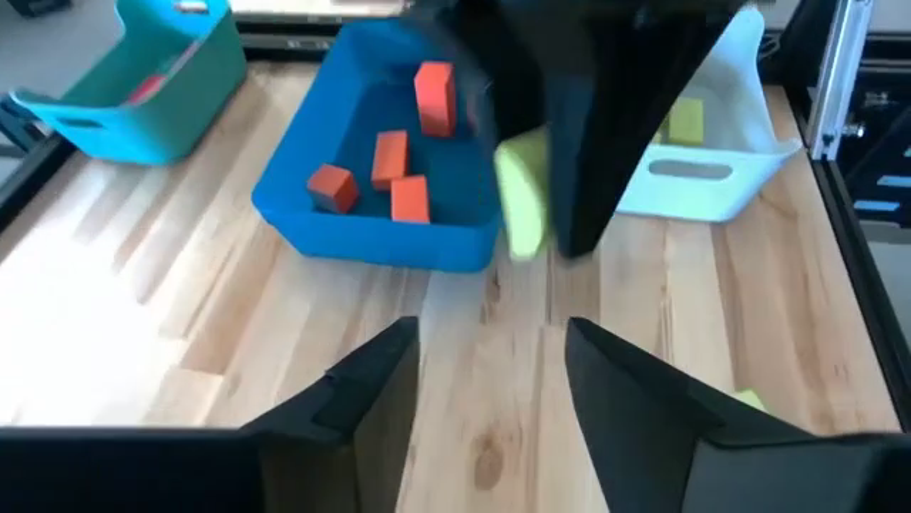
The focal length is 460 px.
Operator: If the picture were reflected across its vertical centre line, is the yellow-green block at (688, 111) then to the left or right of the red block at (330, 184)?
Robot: Left
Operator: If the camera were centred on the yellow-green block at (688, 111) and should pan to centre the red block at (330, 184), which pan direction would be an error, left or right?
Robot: Right
